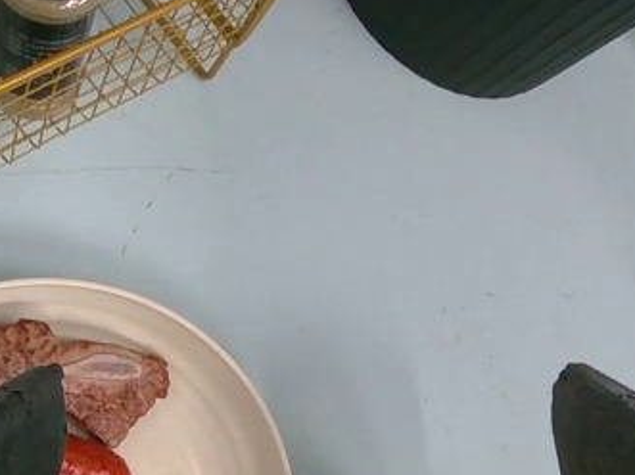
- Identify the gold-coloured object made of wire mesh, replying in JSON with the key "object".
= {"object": "wire basket"}
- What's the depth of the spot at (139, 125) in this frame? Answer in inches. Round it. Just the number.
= 16
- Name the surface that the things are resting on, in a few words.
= A light blue-grey, scuffed flat surface
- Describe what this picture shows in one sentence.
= A pale plate holding a brown piece of what looks like meat and a shiny red item sits on a light surface, with a gold wire basket containing a dark jar and a dark green ribbed object near the top, and dark gripper tips at the lower edges.
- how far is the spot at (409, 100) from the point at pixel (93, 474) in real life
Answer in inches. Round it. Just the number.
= 11
